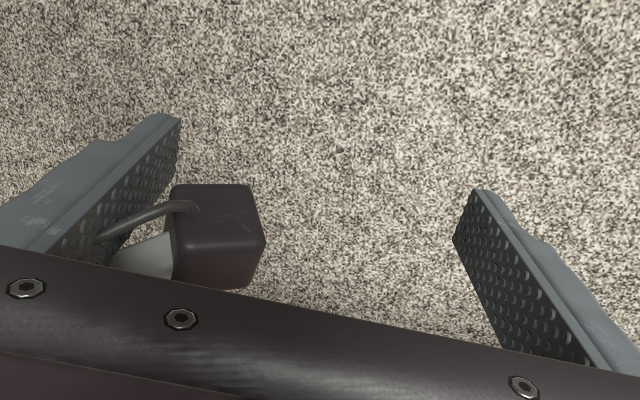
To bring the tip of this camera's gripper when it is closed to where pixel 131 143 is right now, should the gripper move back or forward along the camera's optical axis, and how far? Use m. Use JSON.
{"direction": "back", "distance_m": 0.043}

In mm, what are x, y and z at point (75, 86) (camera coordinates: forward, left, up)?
(1026, 513, 238)

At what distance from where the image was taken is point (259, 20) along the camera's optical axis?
0.89m

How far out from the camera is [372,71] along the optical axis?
869 mm

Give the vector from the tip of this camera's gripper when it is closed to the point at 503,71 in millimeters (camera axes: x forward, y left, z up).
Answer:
(632, -306, 208)

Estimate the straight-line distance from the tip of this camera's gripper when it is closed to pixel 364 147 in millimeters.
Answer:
745

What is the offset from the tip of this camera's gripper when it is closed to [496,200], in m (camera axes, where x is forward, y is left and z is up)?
(-0.010, -0.062, -0.007)

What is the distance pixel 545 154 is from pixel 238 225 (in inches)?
32.65

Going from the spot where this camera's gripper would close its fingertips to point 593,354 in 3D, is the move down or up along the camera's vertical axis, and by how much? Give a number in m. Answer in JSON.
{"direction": "down", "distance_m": 0.040}

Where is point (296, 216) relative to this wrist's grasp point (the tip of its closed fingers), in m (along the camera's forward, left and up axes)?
(0.820, 0.050, -0.041)

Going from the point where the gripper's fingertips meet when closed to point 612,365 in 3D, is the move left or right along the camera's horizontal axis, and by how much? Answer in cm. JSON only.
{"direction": "right", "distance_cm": 5.9}

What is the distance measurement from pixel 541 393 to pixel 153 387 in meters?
0.05

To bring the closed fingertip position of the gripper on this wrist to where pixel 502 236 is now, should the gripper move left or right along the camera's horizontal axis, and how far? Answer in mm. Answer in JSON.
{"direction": "right", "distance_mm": 56}

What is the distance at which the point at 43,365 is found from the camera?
0.06 m

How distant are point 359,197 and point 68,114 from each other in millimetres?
652

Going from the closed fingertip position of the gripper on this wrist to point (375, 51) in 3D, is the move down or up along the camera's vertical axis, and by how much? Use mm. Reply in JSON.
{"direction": "up", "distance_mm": 253}

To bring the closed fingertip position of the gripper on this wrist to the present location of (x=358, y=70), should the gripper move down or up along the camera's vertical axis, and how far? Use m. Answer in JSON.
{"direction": "up", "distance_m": 0.225}

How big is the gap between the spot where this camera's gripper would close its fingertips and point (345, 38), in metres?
0.73

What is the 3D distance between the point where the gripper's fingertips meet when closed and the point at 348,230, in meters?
0.81

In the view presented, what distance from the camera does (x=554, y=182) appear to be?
0.86m
